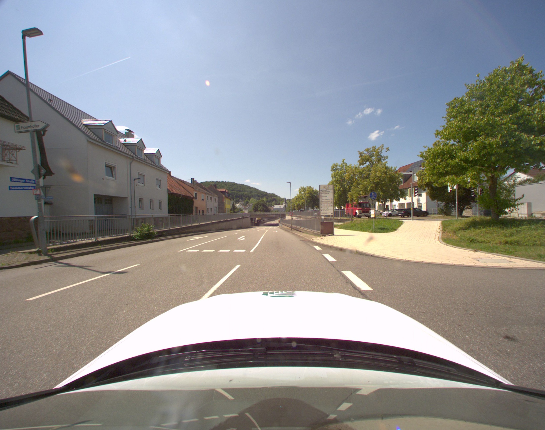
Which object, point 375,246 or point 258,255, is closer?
point 258,255

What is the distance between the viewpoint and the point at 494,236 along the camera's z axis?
8.21 meters

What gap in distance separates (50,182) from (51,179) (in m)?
0.22

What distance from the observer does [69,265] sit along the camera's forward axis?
662 cm

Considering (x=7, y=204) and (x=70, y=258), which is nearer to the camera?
(x=70, y=258)

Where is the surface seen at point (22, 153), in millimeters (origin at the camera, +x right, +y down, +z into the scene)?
(-14896, -3487, 11978)

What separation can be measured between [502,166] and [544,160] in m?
1.37

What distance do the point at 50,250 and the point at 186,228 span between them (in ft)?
42.8

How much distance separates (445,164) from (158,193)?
29903mm

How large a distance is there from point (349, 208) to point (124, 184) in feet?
93.5

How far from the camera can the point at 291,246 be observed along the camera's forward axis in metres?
11.6

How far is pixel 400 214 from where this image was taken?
3274cm

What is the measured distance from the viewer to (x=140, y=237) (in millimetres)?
13490

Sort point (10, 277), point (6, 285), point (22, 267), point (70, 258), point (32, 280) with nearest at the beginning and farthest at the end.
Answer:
point (6, 285) < point (32, 280) < point (10, 277) < point (22, 267) < point (70, 258)

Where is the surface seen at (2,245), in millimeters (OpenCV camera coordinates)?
(-14623, 1683, 10898)

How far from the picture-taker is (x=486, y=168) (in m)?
11.6

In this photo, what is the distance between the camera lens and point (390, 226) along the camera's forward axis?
52.0 feet

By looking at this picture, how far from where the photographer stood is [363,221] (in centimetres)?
2129

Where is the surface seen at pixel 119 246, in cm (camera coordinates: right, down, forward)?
(-816, 169, 1063)

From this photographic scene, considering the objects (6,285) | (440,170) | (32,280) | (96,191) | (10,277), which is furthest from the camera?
(96,191)

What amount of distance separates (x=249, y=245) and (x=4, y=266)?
8.88m

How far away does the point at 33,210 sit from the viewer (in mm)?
12469

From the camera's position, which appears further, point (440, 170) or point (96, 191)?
point (96, 191)
